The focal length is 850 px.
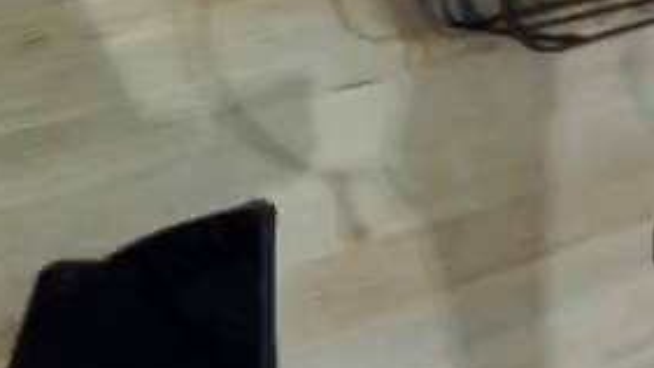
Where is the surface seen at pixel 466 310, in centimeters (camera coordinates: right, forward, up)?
(8.5, 52.8, -7.8)

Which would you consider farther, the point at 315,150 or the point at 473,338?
the point at 473,338

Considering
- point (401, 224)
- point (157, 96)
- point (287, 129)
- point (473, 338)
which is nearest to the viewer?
point (157, 96)

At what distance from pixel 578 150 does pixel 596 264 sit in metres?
0.078

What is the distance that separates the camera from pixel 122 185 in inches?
16.65

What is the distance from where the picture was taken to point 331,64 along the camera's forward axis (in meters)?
0.470

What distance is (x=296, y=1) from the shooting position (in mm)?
457

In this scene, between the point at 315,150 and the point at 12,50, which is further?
the point at 315,150

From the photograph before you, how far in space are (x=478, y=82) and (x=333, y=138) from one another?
0.103m

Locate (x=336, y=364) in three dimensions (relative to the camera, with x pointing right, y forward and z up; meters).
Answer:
(0.005, 0.490, -0.104)

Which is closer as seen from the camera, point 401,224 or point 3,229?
point 3,229

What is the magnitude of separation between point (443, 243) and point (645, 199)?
0.164 meters

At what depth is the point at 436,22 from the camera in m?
0.499

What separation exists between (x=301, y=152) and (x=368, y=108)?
49 millimetres

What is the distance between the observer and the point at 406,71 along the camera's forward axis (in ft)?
1.616

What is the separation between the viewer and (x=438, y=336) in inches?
20.51

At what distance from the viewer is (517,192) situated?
21.16 inches

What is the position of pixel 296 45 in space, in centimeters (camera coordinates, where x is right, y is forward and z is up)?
(-1.7, 45.9, 7.5)

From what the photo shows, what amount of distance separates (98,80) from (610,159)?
1.115ft

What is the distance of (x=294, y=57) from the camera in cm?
45.9

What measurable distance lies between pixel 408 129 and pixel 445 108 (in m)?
0.028

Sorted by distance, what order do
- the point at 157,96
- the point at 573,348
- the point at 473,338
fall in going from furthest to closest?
the point at 573,348 > the point at 473,338 > the point at 157,96

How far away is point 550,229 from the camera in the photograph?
55.2 centimetres
